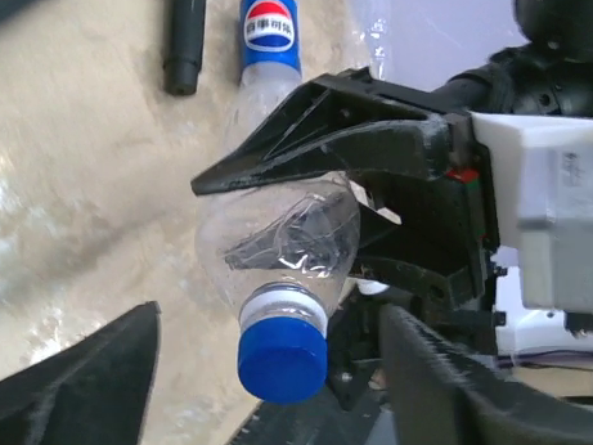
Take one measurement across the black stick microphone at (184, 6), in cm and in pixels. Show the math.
Real span ≈ 2.8 cm
Edge pixels: (170, 5), (205, 8)
Span in pixels = √((205 - 170)² + (8 - 5)²) = 35 px
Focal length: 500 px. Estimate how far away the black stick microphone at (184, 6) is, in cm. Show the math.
Distance from the camera = focal length · real span / span in pixels = 500 · 2.8 / 35 = 40.0 cm
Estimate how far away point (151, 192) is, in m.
0.377
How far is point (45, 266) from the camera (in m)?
0.308
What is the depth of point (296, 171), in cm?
21.6
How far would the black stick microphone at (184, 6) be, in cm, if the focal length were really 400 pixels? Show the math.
Distance from the camera = focal length · real span / span in pixels = 400 · 2.8 / 35 = 32.0 cm
